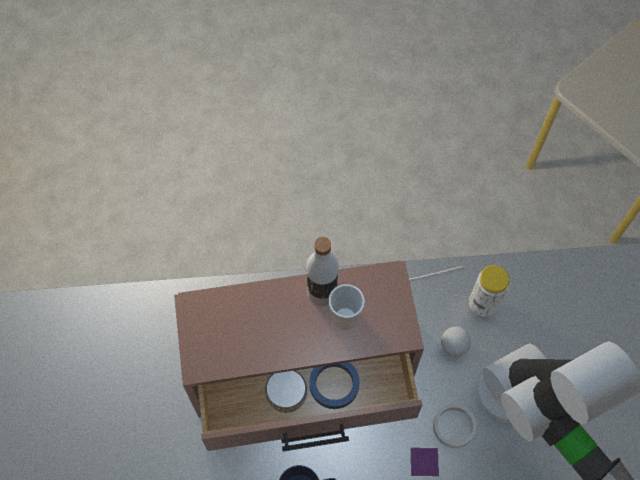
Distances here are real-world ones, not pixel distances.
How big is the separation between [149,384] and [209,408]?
225 millimetres

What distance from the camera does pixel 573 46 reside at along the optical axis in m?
3.326

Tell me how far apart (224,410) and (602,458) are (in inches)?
29.03

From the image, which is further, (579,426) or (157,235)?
(157,235)

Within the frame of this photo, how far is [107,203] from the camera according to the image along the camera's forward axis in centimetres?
304.0

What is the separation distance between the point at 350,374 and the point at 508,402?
336 mm

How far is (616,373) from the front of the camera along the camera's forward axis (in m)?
1.479

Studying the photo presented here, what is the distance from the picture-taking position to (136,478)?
6.216ft

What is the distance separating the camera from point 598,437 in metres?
1.935

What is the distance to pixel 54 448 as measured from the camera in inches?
75.64

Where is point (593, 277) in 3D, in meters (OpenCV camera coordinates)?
(0.643, 0.088, 2.095)

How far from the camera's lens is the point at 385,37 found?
334.2cm

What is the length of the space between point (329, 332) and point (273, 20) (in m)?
1.911

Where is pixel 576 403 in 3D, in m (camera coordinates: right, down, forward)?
(0.430, 0.274, 1.494)

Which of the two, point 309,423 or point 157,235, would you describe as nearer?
point 309,423

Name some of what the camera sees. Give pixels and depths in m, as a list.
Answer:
- cup (346, 305): 1.773 m
- jar (489, 290): 1.917 m

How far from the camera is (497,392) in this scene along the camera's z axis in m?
1.849

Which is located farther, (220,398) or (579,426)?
(220,398)
